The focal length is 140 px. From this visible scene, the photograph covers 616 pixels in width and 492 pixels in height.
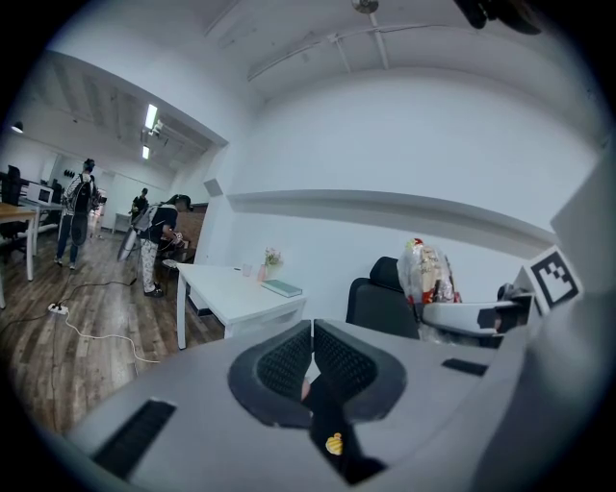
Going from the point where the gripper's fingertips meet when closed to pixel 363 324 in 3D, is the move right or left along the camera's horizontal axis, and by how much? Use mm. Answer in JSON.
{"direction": "right", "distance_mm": 285}

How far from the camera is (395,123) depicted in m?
0.733

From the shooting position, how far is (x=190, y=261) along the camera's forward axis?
1.803m

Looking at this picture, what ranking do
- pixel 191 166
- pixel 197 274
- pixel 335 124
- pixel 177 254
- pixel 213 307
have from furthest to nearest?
1. pixel 191 166
2. pixel 177 254
3. pixel 335 124
4. pixel 197 274
5. pixel 213 307

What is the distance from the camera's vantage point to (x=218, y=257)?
154.2cm

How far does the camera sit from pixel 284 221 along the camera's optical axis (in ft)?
3.953

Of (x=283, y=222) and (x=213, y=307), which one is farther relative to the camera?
(x=283, y=222)

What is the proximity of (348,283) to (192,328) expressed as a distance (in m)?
1.652

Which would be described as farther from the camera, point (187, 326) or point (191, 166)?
point (191, 166)

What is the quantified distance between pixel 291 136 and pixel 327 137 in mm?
410

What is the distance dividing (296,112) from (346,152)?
36.67 inches

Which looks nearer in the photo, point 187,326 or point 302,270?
point 302,270

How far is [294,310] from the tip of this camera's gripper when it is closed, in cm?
88.0

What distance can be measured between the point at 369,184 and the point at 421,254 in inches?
28.19

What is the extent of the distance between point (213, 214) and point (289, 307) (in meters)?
1.447

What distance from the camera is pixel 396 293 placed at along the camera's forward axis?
0.673m

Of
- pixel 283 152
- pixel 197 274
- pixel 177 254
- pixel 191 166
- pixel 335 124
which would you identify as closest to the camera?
pixel 197 274

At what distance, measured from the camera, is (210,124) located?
116.8 centimetres

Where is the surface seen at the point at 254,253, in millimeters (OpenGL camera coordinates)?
(-512, -70, -1327)

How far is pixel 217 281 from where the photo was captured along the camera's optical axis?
0.825 metres

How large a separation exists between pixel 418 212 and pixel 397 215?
125mm

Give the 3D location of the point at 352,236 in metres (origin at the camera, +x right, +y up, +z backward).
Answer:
(0.285, 0.058, -0.912)

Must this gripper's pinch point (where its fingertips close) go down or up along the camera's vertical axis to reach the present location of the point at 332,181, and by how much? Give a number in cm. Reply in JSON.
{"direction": "up", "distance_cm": 46.6}

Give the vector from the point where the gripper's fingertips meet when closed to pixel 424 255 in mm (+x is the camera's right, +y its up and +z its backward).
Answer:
(148, 41, -55)

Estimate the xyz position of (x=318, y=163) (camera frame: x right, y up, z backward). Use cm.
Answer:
(6.8, 58.7, -95.2)

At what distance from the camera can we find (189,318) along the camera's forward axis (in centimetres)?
129.9

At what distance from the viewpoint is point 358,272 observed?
86.4cm
